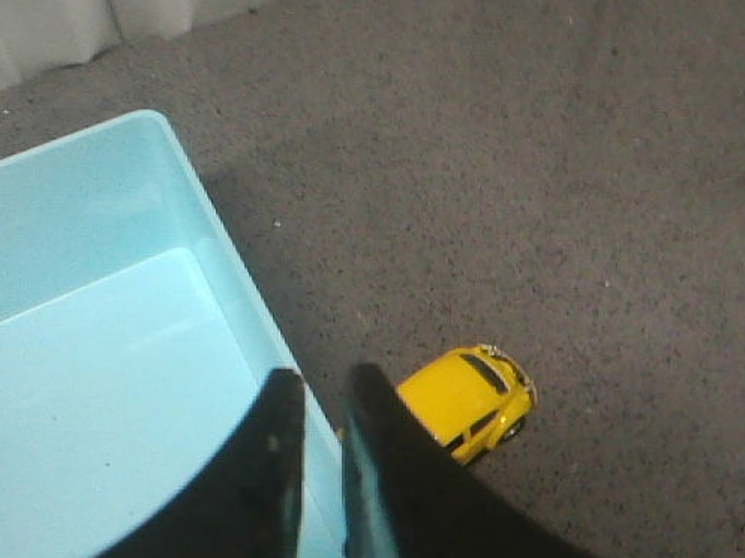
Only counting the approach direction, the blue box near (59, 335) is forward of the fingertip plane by 10.6 inches.
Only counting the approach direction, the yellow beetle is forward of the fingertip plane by 7.4 inches.
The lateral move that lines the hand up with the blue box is 5.4 inches left.
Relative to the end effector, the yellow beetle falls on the right.
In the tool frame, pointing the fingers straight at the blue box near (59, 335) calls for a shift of 5.4 inches left and 4.6 inches down.
